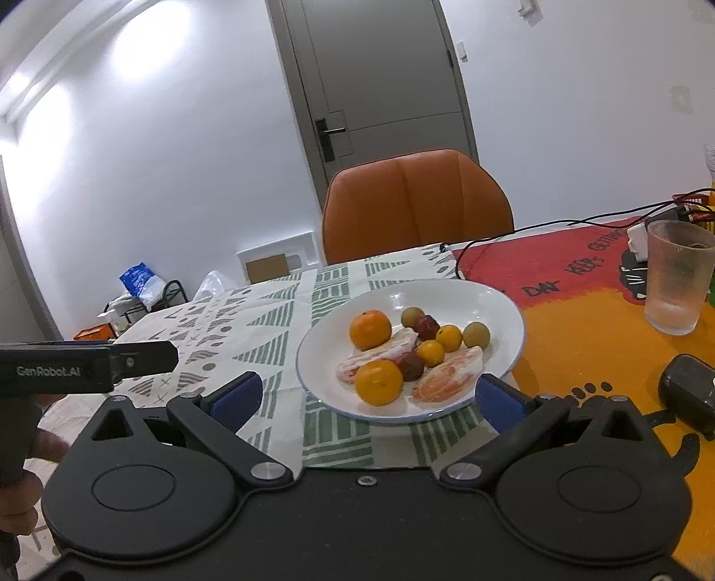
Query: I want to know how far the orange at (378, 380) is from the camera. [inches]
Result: 10.0 in
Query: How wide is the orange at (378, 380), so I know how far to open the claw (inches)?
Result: 1.5 in
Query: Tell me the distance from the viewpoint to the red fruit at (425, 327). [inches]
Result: 12.6 in
